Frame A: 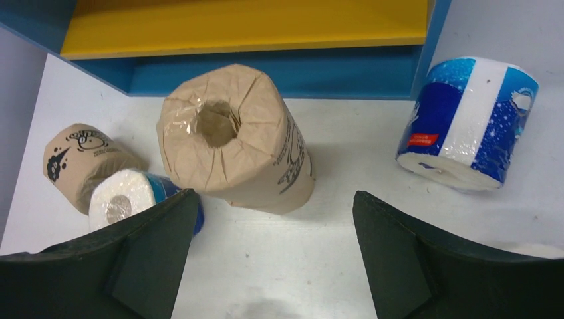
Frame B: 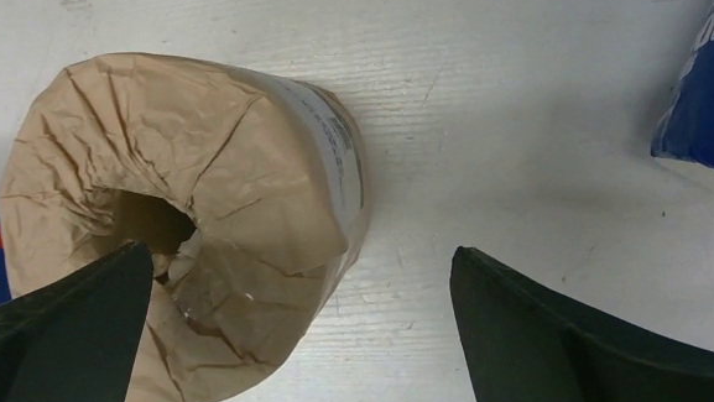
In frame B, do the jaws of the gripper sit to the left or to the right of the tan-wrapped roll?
Right
